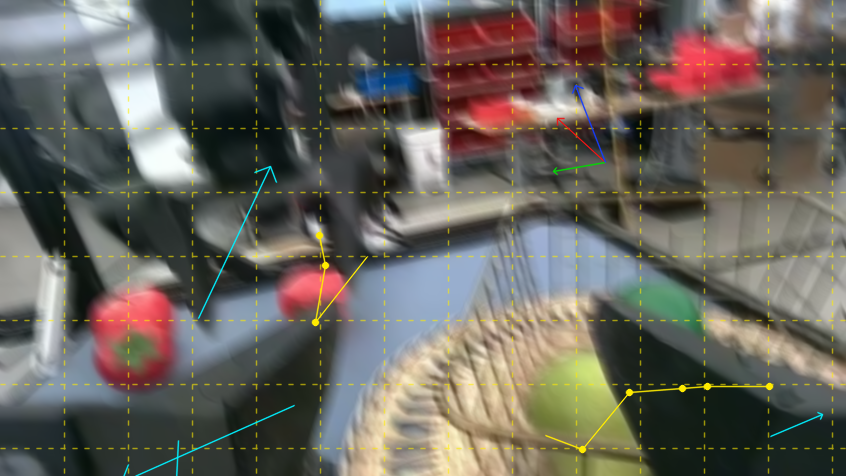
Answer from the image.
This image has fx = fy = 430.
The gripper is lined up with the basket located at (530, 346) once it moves 8.5cm to the right and 17.0cm down.
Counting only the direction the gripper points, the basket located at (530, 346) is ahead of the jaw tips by 23.3cm.
